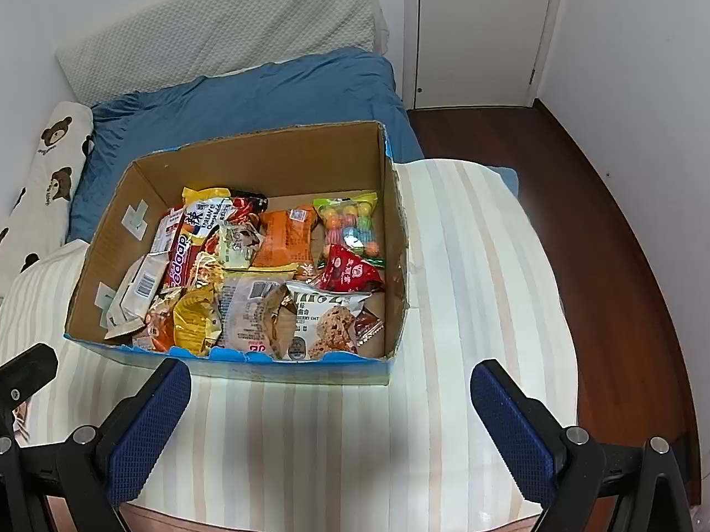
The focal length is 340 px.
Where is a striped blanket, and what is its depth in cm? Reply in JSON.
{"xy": [401, 461], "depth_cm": 27.2}
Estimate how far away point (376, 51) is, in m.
1.42
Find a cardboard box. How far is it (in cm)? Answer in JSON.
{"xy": [296, 167], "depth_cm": 40.6}
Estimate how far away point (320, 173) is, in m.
0.41
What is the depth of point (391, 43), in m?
1.44
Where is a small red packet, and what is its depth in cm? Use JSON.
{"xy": [345, 274], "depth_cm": 33.1}
